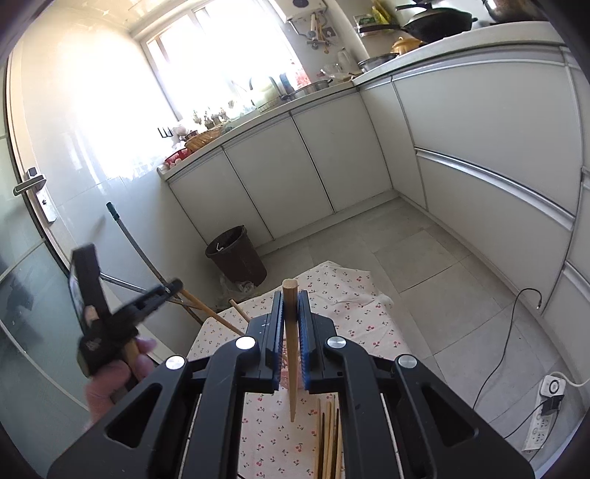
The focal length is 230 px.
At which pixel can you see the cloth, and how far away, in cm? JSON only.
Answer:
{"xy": [350, 306], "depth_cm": 51.8}

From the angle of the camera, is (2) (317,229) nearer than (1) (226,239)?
No

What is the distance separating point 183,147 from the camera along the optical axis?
1.199m

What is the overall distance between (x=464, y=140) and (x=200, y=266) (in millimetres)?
1327

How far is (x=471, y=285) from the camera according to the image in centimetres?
62.0

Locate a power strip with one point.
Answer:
(546, 420)

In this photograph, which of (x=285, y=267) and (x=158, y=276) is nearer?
(x=158, y=276)

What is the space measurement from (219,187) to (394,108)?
0.984 metres

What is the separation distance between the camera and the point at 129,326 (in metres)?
0.153

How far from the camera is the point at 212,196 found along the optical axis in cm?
123.1

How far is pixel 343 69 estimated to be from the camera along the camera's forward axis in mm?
1204

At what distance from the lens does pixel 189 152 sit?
1198 millimetres

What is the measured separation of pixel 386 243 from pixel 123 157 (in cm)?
138.1

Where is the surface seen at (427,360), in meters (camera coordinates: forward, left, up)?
(0.519, -0.405, -0.347)

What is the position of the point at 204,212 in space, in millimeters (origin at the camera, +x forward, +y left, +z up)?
(1273, 513, 185)

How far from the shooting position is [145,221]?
2.933 ft

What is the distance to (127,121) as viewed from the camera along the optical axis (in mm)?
906

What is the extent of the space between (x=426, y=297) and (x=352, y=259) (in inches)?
17.23

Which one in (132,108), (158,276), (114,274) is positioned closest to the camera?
(114,274)
